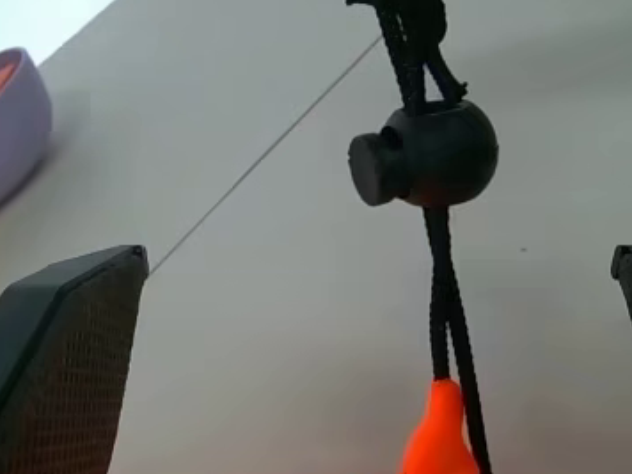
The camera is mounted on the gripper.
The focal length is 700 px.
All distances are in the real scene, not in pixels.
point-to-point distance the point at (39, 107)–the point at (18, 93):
2.3 cm
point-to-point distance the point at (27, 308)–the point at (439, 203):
6.2 cm
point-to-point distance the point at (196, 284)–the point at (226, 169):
7.2 cm
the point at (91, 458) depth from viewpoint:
7.9 cm
